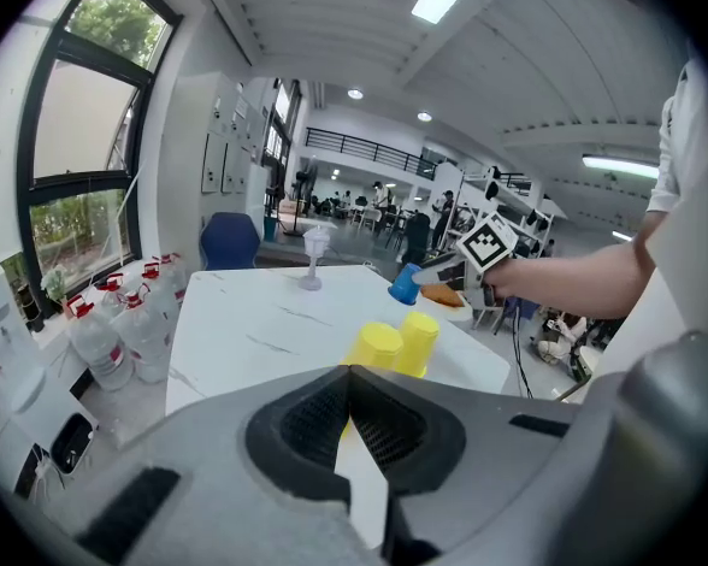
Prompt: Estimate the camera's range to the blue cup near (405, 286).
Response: 38.2 centimetres.

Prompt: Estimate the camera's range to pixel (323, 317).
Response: 44.8 centimetres.

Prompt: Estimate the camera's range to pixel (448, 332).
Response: 50.5 centimetres.

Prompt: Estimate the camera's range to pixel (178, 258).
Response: 105.7 centimetres.

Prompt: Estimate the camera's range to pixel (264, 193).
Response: 217.4 centimetres.

